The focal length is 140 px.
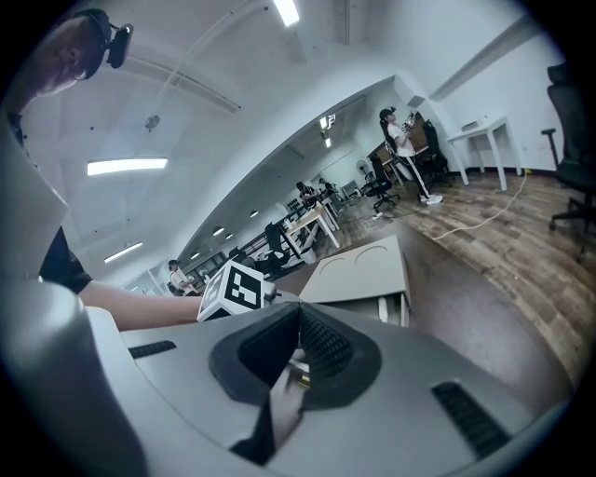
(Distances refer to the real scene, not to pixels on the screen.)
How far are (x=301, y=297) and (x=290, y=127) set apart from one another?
2.684 m

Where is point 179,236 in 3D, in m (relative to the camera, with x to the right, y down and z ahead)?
(-3.874, 0.000, 3.734)

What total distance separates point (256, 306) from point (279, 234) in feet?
8.088

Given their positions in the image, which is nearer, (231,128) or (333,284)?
(333,284)

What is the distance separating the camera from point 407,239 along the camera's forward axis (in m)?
0.324

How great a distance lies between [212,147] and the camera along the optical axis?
2449 mm

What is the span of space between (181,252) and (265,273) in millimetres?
3859

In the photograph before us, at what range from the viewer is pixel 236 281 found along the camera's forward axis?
0.160 meters

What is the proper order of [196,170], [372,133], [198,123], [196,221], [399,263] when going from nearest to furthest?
[399,263] → [198,123] → [196,170] → [196,221] → [372,133]

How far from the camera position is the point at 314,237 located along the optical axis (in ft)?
12.533

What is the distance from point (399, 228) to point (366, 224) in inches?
97.66

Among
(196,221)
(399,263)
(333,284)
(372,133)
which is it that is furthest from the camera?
(372,133)

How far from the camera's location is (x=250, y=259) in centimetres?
238.1

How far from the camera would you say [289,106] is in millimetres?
1934

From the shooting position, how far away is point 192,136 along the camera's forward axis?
2164 millimetres

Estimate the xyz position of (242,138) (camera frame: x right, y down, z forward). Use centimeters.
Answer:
(-110.6, -190.5, 231.0)

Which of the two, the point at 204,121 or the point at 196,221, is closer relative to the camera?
the point at 204,121

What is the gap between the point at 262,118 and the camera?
2.103 m

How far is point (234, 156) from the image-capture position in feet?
8.130

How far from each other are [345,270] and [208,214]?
3.752 meters

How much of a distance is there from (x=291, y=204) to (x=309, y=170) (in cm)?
155.2

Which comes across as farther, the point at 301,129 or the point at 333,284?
the point at 301,129

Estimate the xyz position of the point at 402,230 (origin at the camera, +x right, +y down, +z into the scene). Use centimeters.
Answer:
(31.5, -1.7, 37.3)
